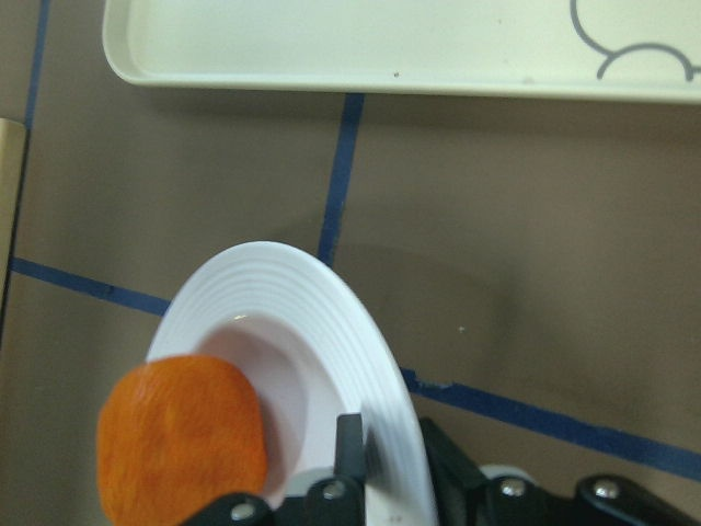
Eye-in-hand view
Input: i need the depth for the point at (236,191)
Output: 10.6 inches
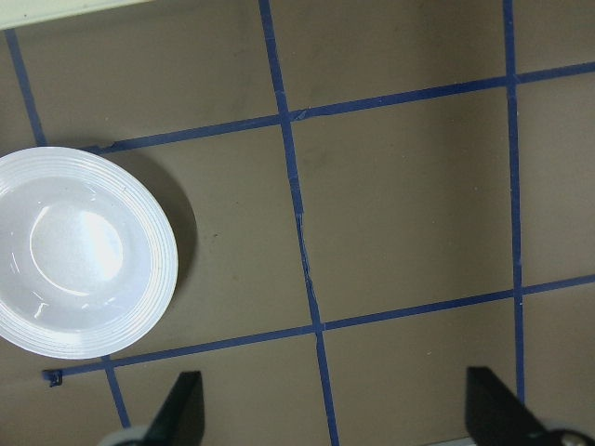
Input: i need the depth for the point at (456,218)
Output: 18.9 inches
